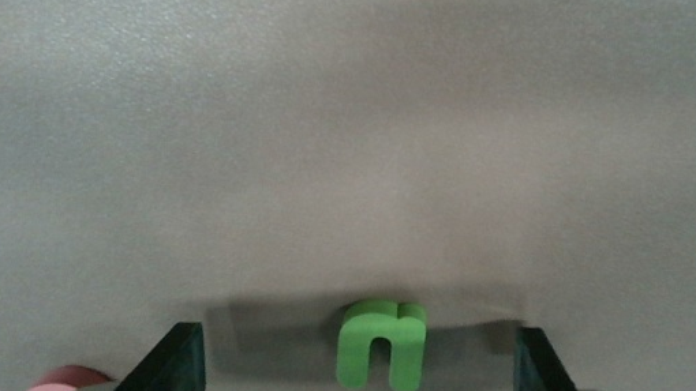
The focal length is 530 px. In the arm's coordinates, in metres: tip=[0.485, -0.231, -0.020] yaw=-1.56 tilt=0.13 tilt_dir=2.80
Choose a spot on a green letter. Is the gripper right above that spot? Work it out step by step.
Green letter: pixel (369, 320)
Spot straight below the gripper: (360, 352)
Error right in the picture ≈ 0.005 m
Error up in the picture ≈ 0.022 m
Picture right, in the arm's axes = (cos(yaw), sin(yaw)) = (cos(-1.56), sin(-1.56)) = (0.011, -1.000)
Picture up, in the arm's axes = (-sin(yaw), cos(yaw)) = (1.000, 0.011)
Move = error right × picture right + error up × picture up = 0.005 × (0.011, -1.000) + 0.022 × (1.000, 0.011) = (0.022, -0.005) m
Target = tip + move = (0.485, -0.231) + (0.022, -0.005) = (0.507, -0.236) m
Length of the move = √(0.022² + (-0.005)²) = 0.023 m
Lined up (within 0.02 m)? 0.023 ≥ 0.02, so no
